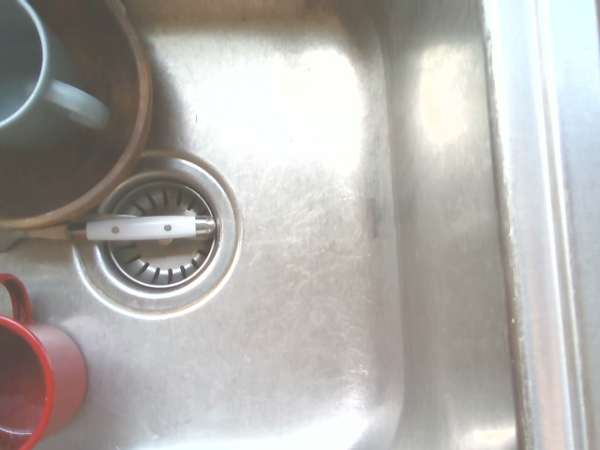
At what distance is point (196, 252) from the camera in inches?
16.27

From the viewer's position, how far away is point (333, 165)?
0.402 meters

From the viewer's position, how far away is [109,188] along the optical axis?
35.0 centimetres

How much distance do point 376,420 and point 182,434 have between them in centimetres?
13.2

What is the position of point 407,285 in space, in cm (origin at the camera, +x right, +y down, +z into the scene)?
(6.9, 4.3, 37.0)

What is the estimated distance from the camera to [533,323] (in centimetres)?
19.4

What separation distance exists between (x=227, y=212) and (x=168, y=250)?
53mm

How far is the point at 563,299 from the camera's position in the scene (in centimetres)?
19.3

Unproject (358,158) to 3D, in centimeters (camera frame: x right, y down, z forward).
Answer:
(4.1, -4.3, 40.1)

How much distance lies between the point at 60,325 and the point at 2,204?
8.9 cm

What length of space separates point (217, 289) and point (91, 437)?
0.420 ft

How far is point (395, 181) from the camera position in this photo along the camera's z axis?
38.4 centimetres

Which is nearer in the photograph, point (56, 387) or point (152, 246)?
point (56, 387)

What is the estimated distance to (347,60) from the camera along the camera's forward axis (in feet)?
1.326

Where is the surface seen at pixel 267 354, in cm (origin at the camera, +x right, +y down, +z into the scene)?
(-2.3, 9.3, 39.4)

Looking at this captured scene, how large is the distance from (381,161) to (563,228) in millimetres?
209

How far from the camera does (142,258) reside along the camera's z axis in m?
0.414

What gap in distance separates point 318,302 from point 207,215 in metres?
0.102

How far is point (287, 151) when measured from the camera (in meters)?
0.403
